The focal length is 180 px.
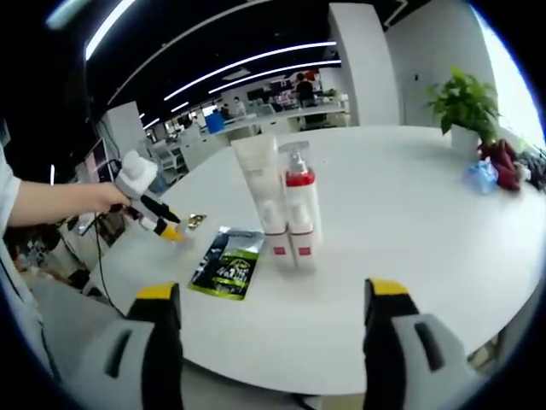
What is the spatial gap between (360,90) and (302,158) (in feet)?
8.545

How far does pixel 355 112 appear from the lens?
2243 mm

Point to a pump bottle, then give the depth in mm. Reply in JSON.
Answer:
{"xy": [299, 205], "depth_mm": 196}

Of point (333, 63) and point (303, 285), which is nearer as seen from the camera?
point (303, 285)

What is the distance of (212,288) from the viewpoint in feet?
0.831

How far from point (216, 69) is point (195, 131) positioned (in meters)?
2.522

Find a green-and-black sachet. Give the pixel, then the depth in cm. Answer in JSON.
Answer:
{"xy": [226, 265], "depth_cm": 28.8}

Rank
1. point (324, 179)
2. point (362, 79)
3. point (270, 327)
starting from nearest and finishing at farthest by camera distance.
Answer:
point (270, 327)
point (324, 179)
point (362, 79)

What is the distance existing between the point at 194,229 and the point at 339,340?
39.2 centimetres

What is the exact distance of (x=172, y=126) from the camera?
490.8 cm

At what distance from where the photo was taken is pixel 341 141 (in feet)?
2.441

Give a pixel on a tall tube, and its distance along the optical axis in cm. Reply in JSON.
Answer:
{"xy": [260, 192], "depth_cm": 24.3}

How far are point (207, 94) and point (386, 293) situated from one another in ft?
20.745

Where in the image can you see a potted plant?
(465, 107)

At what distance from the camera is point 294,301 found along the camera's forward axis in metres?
0.210

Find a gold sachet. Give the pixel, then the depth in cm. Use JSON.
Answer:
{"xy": [196, 220], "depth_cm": 44.9}

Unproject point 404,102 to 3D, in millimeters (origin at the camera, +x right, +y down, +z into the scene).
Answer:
(2223, -1698, 1983)

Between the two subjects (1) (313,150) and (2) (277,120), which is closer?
(1) (313,150)

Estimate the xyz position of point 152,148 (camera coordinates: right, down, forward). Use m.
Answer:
(-2.586, -1.209, 3.115)

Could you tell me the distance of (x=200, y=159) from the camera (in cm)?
285.4

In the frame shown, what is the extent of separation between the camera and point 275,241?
0.218 metres

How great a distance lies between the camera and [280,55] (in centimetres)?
392.2
